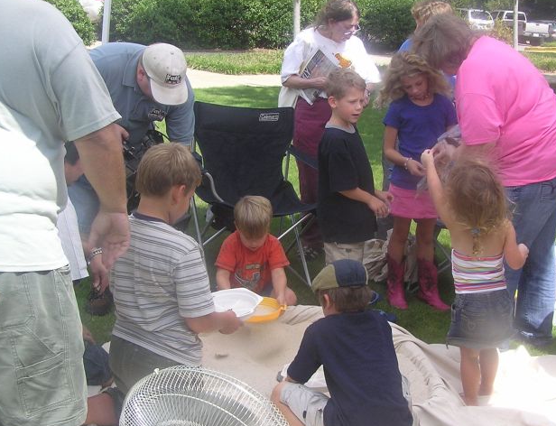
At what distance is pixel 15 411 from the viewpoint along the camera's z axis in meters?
1.86

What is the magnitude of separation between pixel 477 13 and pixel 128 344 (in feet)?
106

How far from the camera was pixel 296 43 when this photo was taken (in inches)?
194

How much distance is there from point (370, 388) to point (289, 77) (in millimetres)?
2888

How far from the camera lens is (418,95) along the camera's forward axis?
410 cm

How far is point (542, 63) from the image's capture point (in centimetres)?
1687

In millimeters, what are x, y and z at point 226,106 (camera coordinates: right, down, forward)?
(-353, -722, 4743)

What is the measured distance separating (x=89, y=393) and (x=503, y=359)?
2.01m

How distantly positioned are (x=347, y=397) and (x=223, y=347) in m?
1.28

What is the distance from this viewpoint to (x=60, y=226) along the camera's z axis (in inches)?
111

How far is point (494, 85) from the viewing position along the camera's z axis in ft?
10.2

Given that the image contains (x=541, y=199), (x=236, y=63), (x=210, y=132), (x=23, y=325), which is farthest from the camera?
(x=236, y=63)

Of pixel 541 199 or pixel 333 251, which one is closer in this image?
pixel 541 199

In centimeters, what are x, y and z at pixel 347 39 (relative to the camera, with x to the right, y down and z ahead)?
(49, -123, 495)

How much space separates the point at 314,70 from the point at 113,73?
1.65m

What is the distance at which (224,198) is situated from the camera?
14.8ft

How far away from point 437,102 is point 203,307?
7.39 ft

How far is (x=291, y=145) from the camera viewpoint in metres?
4.89

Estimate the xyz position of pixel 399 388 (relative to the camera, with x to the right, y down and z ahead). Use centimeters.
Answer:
(44, 64, 259)

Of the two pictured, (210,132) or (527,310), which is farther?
(210,132)

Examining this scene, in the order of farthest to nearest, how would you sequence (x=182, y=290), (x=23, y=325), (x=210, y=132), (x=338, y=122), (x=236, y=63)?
(x=236, y=63) > (x=210, y=132) > (x=338, y=122) > (x=182, y=290) > (x=23, y=325)

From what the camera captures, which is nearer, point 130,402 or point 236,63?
point 130,402

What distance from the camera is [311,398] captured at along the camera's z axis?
2.75 metres
